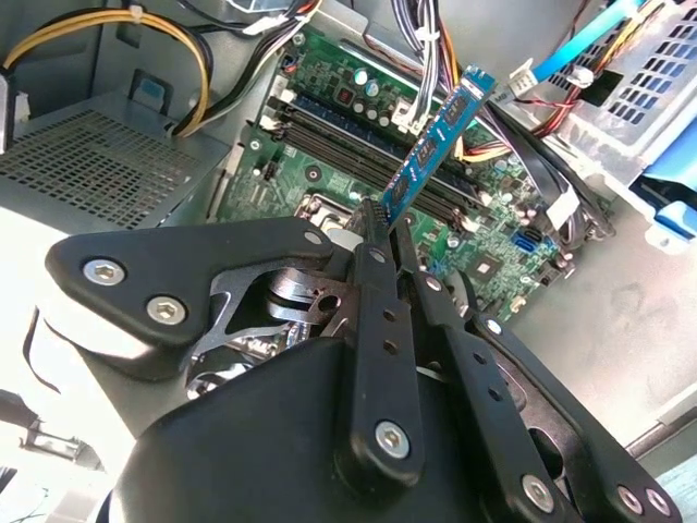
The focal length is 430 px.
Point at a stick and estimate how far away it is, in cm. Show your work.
Pixel: (436, 147)
Edge pixels: (386, 210), (485, 73)
Size in the image = √((485 - 386)² + (210 - 73)²) = 169 px
Real size ≈ 5.7 cm
Depth = focal length × real size / size in the image = 430 × 5.7 / 169 = 14.5 cm
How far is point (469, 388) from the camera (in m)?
0.086
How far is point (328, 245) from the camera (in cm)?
12.0
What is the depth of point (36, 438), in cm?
23.1
